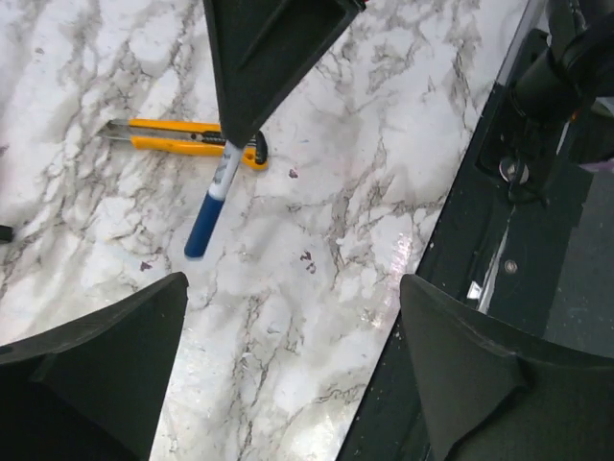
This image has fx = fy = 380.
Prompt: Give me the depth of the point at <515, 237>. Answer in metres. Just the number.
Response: 0.352

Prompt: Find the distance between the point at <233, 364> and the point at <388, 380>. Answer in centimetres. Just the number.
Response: 12.7

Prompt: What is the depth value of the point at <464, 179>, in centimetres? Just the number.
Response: 36.8

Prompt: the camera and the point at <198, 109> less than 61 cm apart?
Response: yes

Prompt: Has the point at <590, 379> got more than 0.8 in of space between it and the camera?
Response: yes

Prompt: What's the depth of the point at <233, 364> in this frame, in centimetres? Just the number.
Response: 29.9

